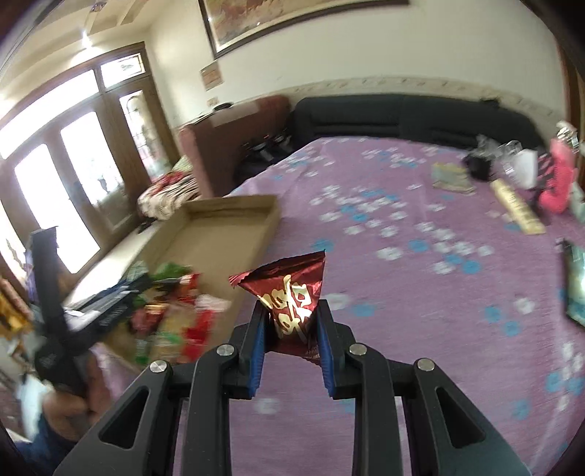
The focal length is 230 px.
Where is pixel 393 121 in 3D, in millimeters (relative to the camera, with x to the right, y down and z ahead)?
(639, -792, 1142)

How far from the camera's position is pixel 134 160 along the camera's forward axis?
2305 millimetres

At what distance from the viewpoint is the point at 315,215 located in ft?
1.14

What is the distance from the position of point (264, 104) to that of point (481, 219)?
5.411ft

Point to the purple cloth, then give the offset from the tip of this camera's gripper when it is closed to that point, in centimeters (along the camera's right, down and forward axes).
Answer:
(421, 293), offset (13.3, 1.1, 7.4)

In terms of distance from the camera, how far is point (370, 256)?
0.849 feet

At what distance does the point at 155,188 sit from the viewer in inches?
83.52

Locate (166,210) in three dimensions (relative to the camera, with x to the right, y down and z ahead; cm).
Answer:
(-117.6, -34.6, 184.4)

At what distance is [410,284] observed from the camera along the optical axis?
0.21 metres

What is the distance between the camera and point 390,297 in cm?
20.9

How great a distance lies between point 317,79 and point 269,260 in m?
1.78

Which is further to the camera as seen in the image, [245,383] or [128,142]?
[128,142]

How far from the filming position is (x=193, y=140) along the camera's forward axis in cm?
111.5

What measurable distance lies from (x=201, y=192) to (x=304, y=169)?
1.14 m

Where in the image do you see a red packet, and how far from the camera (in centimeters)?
(290,293), 10.7 centimeters

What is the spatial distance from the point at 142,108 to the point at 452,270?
3.59 metres

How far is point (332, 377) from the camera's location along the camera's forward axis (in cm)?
6.7

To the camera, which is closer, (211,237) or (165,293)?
(165,293)

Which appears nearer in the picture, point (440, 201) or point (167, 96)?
point (440, 201)
